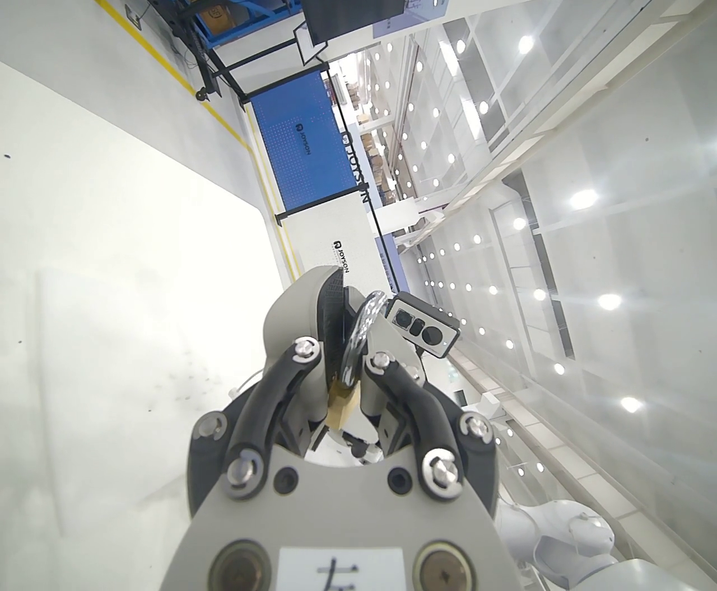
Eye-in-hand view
What is the distance between the camera and the spot at pixel (576, 411)? [m] Roughly is fine. Format: JSON -> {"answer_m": 4.5}
Tell me the depth offset from the spot at pixel (266, 446) to the spot at pixel (638, 262). [m] Roughly is fine. Format: JSON -> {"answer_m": 3.1}
What's the distance between the spot at pixel (445, 37) and the spot at pixel (340, 398)? [m] Roughly is fine. Format: JSON -> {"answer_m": 6.7}
